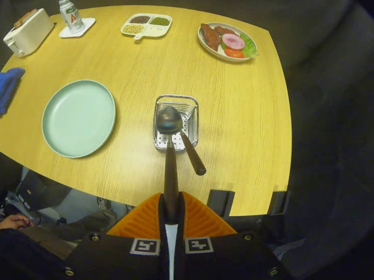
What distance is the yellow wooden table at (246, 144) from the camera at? 38.4 cm
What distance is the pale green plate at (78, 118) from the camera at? 33.6 cm
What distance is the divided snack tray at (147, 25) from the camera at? 41.0 cm
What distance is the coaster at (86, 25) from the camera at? 39.0 cm
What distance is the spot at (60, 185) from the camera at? 79.8 cm
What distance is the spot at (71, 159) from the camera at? 31.9 cm
